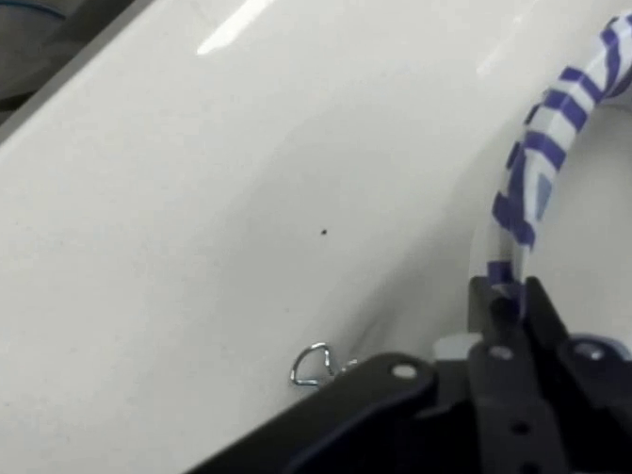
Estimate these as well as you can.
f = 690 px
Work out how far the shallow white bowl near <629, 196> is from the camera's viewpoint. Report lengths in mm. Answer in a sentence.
Measured from the camera, the shallow white bowl near <629, 196> is 292 millimeters away.
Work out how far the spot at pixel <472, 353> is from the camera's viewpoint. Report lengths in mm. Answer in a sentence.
Measured from the camera, the spot at pixel <472, 353> is 126 millimeters away.
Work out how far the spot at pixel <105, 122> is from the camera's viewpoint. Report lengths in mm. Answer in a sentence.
Measured from the camera, the spot at pixel <105, 122> is 188 millimeters away.
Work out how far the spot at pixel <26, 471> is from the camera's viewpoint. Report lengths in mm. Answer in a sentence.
Measured from the camera, the spot at pixel <26, 471> is 193 millimeters away.
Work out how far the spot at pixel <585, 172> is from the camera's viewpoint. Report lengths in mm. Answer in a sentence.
Measured from the camera, the spot at pixel <585, 172> is 277 millimeters away.
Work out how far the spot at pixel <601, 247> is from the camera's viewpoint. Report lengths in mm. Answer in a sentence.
Measured from the camera, the spot at pixel <601, 247> is 289 millimeters away.
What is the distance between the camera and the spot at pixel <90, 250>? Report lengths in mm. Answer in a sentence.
The spot at pixel <90, 250> is at a depth of 192 millimeters.
